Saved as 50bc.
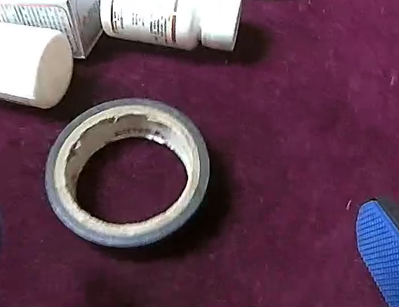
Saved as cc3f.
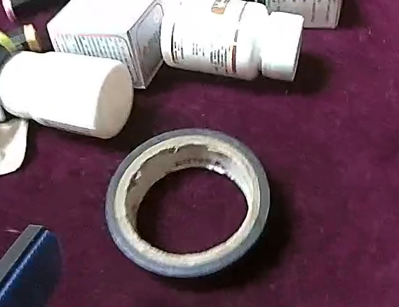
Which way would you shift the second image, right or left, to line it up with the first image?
left
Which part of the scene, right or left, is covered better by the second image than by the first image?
left
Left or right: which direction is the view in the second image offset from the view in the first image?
left
